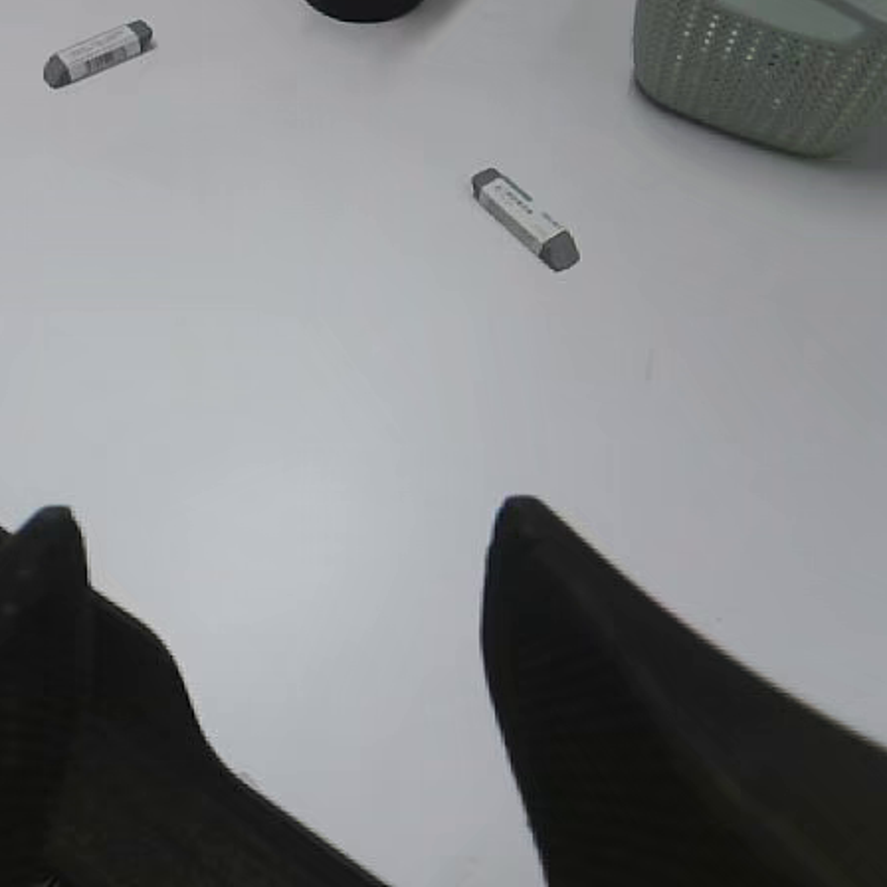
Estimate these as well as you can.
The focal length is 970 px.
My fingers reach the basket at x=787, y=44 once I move 23.1 cm to the right, 2.6 cm up and 36.0 cm forward.
